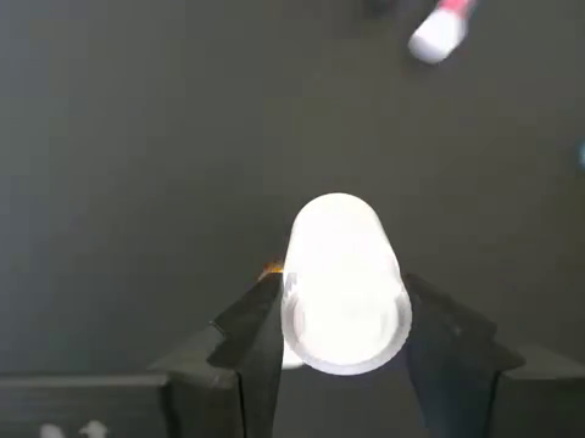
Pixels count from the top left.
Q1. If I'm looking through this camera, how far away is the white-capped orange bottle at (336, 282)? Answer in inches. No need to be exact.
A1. I'd estimate 3 inches.

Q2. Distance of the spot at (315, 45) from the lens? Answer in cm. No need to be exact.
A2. About 27 centimetres from the camera.

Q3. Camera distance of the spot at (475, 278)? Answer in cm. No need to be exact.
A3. The spot at (475, 278) sits about 28 centimetres away.

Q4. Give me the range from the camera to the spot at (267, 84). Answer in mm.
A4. Maybe 264 millimetres.

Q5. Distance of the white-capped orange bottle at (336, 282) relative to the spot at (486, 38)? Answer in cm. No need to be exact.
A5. approx 27 centimetres

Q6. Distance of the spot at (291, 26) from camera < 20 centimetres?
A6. Nope

